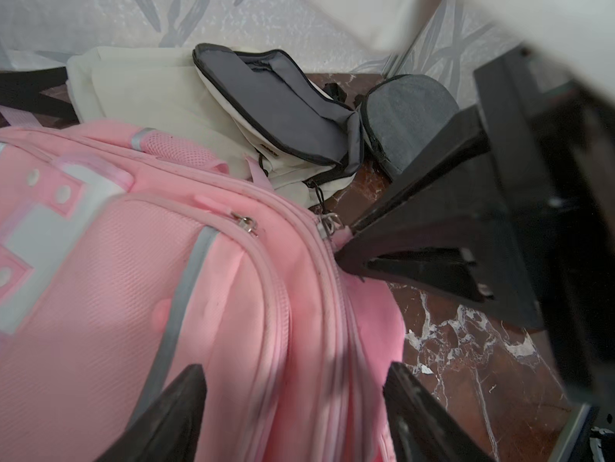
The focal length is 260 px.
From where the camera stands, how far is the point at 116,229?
139mm

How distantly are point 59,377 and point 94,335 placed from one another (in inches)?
0.83

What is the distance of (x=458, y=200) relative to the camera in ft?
0.256

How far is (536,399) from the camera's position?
1.202ft

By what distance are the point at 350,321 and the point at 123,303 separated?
11.0 centimetres

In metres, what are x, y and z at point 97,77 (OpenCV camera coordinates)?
(-0.271, -0.184, 0.317)

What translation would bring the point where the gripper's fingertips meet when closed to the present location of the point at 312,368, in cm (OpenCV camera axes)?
(0.6, 0.0, 0.6)

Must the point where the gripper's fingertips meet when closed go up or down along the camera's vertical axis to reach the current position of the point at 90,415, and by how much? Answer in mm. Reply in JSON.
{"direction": "down", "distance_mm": 25}

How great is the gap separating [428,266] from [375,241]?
30mm

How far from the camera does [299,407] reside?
0.322 ft

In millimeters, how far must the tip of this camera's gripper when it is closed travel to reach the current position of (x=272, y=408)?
17

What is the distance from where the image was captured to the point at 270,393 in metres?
0.098

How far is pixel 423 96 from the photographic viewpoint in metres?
0.577

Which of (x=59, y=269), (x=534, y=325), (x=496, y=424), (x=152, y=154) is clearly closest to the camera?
(x=534, y=325)

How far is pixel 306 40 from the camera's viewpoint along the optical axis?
0.565m

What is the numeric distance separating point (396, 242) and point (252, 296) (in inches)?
2.42

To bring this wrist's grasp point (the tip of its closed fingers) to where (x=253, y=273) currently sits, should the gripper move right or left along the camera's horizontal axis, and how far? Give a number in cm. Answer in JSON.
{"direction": "left", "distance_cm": 1.9}

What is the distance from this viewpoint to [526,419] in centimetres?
34.5

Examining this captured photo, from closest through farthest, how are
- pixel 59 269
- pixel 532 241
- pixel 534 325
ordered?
1. pixel 532 241
2. pixel 534 325
3. pixel 59 269

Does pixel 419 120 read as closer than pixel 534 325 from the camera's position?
No

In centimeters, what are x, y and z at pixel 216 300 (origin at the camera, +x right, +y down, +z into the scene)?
(-4.0, 2.8, 11.1)

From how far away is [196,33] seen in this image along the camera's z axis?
0.439 metres

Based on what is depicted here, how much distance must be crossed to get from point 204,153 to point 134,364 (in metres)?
0.129

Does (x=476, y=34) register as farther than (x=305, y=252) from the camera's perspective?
Yes

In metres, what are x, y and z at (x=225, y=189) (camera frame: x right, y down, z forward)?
(-0.048, -0.022, 0.147)

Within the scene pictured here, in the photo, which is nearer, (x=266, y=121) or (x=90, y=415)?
(x=90, y=415)

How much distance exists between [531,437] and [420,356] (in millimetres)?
162
